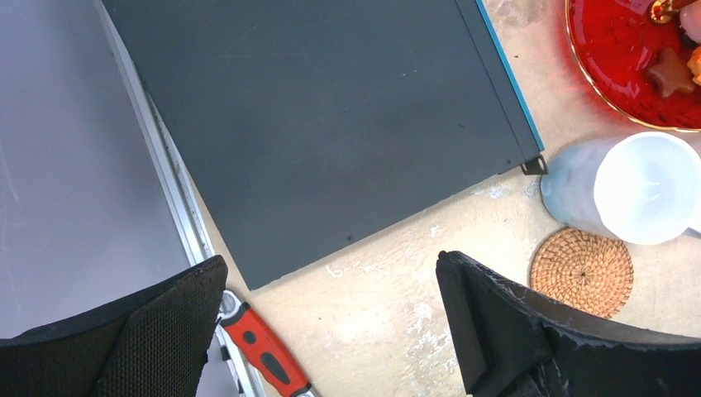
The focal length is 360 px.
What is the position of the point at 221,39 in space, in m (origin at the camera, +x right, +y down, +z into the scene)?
(-0.112, -0.136, 0.294)

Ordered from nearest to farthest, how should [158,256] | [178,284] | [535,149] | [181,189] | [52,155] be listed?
[178,284] → [52,155] → [535,149] → [158,256] → [181,189]

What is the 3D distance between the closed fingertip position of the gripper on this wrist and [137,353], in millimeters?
79

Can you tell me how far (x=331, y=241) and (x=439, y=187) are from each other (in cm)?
10.4

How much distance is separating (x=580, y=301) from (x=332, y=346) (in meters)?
0.259

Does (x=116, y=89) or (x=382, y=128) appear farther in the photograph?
(x=116, y=89)

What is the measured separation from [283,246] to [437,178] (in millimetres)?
147

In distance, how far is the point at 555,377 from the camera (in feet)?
0.221

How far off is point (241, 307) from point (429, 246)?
0.193 metres

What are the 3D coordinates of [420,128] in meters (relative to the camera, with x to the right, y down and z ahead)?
(0.055, -0.063, 0.305)

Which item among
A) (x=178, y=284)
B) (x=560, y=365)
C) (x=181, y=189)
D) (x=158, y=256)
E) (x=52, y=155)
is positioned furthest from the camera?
(x=181, y=189)

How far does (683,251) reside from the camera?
0.364 metres

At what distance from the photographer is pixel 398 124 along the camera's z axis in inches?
11.98

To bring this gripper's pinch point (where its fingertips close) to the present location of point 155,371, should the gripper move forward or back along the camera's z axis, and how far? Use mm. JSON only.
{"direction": "back", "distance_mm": 55}

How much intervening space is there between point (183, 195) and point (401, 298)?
250 mm

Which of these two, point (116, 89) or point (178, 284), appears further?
point (116, 89)

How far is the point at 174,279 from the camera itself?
110mm

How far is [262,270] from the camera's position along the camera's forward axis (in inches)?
12.13

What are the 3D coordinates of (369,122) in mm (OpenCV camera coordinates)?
(11, -67, 304)

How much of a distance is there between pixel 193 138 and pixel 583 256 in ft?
1.276

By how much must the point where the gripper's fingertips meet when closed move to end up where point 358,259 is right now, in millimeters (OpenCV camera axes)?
(10, 32, 207)

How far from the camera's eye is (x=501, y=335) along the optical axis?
90 mm

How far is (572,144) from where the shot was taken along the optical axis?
353 mm

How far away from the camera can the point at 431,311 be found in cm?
36.1

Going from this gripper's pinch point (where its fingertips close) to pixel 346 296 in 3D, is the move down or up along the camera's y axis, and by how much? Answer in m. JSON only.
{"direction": "down", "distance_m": 0.070}

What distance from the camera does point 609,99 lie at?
1.051ft

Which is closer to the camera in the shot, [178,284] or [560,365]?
[560,365]
